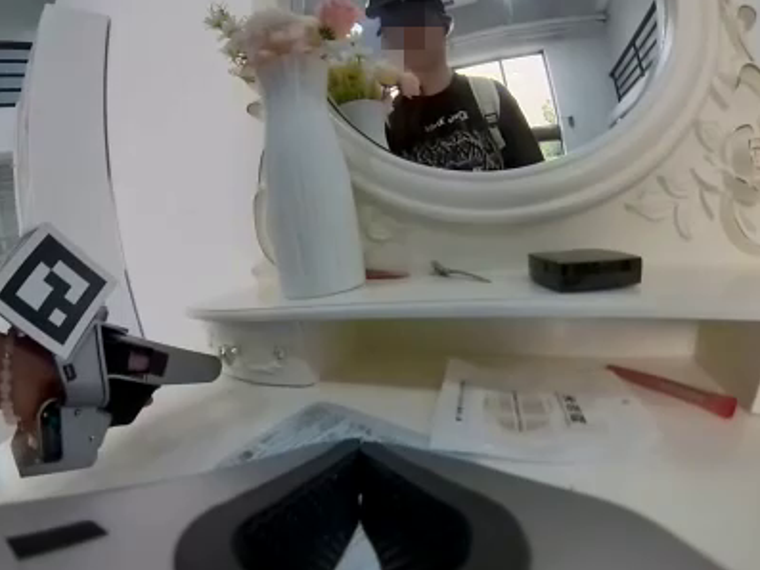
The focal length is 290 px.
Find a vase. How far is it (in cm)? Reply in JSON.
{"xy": [311, 205], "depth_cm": 24.8}
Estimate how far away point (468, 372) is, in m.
0.25
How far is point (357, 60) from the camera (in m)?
0.32
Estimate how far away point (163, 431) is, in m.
0.22
